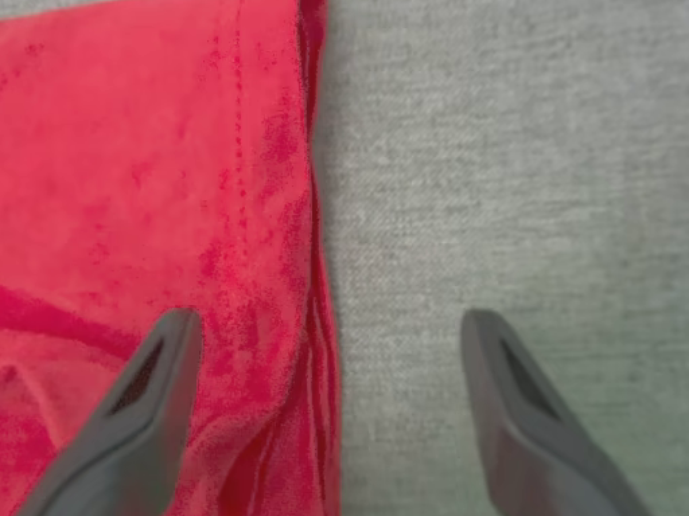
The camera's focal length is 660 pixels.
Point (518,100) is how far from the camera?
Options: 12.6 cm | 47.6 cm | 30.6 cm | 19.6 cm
12.6 cm
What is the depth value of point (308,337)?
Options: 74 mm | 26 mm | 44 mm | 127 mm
127 mm
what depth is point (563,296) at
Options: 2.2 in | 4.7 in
4.7 in
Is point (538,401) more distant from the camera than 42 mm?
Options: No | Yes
Yes
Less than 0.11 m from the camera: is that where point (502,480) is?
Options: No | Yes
Yes
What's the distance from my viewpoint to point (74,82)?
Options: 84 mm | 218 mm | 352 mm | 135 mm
135 mm
